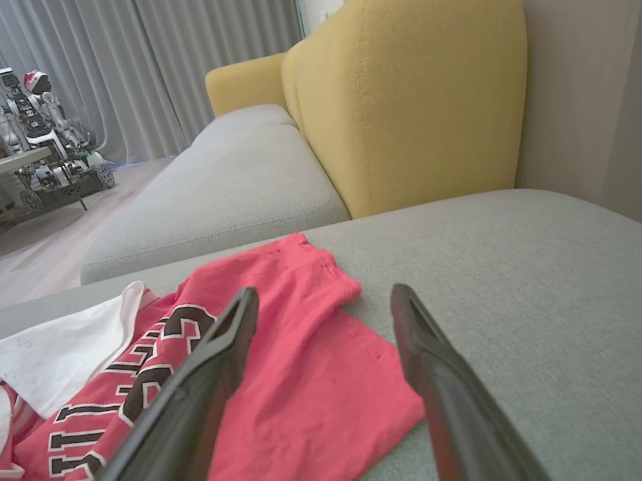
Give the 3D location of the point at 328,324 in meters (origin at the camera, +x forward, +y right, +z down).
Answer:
(0.249, 0.006, 0.063)

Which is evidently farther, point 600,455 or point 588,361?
point 588,361

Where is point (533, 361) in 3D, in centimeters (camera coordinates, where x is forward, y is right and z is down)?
(21.7, 14.1, 8.0)

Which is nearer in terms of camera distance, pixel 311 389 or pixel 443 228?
pixel 311 389

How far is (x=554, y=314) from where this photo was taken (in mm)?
246

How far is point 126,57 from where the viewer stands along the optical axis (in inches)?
103.38

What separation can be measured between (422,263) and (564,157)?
31.1 cm

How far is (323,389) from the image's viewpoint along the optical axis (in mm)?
208

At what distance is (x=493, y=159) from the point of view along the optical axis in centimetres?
53.4

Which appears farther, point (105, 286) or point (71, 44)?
point (71, 44)

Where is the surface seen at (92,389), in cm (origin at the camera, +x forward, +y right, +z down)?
(22.6, -16.0, 10.5)

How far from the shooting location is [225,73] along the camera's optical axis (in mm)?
2221

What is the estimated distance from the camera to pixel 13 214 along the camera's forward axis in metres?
2.092

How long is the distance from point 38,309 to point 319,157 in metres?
0.679

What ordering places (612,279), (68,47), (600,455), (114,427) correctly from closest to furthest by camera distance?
(600,455) → (114,427) → (612,279) → (68,47)

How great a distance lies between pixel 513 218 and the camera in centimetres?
38.0

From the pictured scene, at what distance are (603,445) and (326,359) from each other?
0.160m

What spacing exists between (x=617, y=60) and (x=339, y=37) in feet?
1.184

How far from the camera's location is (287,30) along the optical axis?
2782 mm

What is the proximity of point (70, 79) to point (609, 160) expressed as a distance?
3.503m

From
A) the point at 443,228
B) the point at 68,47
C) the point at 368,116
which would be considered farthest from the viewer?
the point at 68,47

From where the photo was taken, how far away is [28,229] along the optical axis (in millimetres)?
1953

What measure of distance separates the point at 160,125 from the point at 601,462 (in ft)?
11.102
